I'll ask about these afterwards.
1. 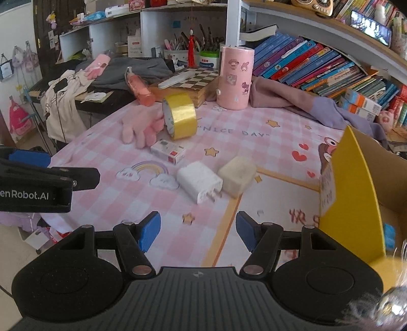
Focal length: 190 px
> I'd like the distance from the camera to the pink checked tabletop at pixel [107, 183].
275 mm
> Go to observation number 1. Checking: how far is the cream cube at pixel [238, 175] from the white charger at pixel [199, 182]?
55 mm
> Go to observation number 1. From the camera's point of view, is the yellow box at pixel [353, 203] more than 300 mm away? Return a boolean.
false
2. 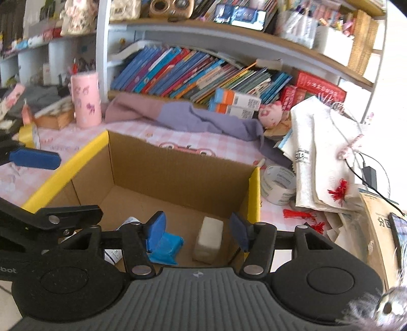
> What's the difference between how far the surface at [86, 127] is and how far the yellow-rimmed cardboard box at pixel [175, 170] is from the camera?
210 mm
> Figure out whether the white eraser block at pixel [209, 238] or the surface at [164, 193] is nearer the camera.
the white eraser block at pixel [209, 238]
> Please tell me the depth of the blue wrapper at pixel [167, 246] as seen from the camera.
237 mm
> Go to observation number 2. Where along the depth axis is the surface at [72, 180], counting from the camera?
213 mm
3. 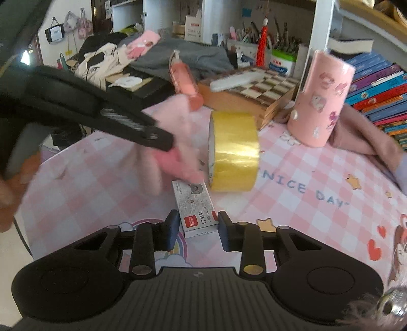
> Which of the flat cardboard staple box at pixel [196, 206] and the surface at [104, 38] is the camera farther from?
the surface at [104, 38]
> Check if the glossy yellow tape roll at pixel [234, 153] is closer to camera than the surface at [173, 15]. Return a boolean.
true
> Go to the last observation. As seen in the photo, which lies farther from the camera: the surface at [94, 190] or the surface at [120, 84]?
the surface at [120, 84]
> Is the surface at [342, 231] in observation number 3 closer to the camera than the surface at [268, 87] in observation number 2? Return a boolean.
true
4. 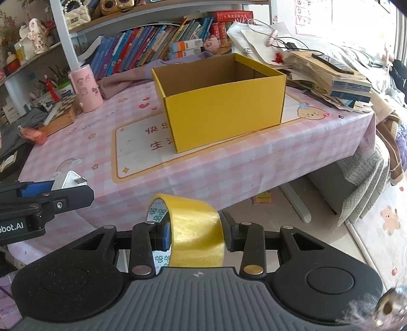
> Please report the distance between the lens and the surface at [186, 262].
97 mm
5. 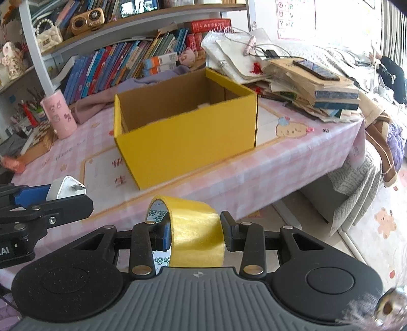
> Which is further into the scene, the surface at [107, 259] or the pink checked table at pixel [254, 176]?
the pink checked table at pixel [254, 176]
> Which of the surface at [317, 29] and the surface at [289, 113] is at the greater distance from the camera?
the surface at [317, 29]
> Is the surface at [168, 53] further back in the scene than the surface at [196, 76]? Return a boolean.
true
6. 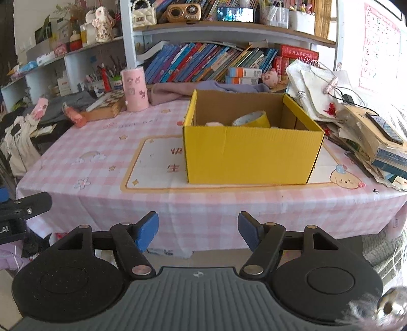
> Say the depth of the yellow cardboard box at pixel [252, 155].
301 mm
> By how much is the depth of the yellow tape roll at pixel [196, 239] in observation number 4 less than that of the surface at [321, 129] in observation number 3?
159 mm
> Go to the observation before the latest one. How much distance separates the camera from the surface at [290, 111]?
462 mm
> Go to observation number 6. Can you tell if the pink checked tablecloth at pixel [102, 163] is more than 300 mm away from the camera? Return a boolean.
true
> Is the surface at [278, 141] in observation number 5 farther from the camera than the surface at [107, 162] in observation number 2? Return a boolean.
true
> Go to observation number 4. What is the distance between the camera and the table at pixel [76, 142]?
452 mm
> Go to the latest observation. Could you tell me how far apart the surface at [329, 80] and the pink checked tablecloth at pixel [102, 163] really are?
846 mm
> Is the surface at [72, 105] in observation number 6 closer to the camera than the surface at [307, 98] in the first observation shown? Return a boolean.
false
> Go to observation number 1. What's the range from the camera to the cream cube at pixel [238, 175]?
257 mm
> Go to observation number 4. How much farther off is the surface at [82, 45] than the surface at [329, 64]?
294 mm
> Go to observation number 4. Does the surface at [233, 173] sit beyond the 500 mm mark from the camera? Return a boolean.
false
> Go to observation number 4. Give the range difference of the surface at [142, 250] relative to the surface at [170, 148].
-308 mm
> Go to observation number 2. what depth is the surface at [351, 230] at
263 mm
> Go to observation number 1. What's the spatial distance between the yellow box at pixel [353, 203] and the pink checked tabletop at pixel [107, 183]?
332 mm
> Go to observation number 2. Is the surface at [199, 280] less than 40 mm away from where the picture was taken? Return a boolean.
false
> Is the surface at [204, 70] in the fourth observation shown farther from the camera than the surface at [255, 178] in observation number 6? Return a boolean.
true
